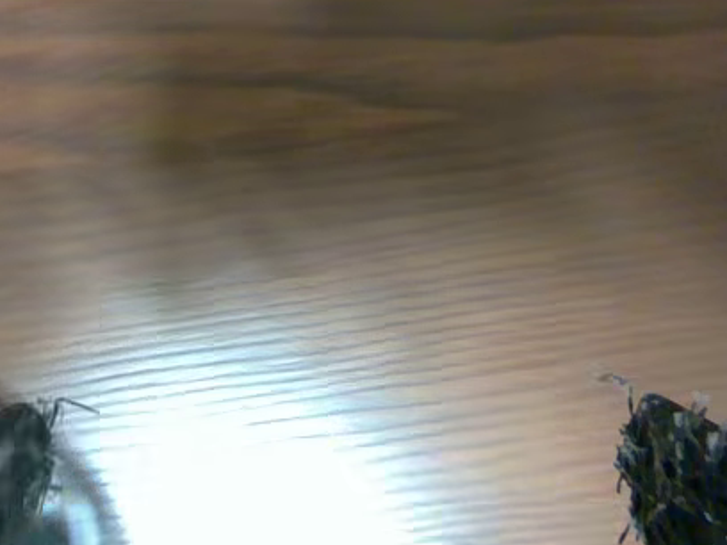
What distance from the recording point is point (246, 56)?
0.166m

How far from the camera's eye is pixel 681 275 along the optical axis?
0.622 feet

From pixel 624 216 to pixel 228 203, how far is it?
0.401 ft

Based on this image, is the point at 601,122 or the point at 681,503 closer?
the point at 681,503

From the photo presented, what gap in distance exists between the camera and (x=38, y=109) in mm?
159

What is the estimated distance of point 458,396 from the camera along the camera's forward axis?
183 mm

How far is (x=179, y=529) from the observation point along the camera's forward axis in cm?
17.4

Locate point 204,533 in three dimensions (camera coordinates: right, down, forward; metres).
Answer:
(-0.049, 0.079, 0.175)

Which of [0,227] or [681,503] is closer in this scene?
[681,503]

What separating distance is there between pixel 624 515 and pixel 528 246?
93mm

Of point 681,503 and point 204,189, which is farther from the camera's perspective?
point 204,189

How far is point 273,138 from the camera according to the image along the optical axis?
0.554 ft

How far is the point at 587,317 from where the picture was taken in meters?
0.186

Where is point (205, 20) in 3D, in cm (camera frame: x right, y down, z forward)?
(-4.6, -7.4, 16.3)

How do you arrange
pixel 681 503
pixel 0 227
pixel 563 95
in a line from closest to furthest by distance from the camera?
pixel 681 503 < pixel 0 227 < pixel 563 95

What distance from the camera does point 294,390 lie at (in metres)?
0.175

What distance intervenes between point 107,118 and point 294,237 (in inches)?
2.54

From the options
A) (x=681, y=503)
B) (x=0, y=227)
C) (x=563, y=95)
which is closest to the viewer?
(x=681, y=503)

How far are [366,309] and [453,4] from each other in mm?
96

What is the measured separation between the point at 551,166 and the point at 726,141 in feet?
0.189

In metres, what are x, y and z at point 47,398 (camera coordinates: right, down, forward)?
(-0.093, 0.037, 0.165)

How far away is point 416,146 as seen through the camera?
0.175 m
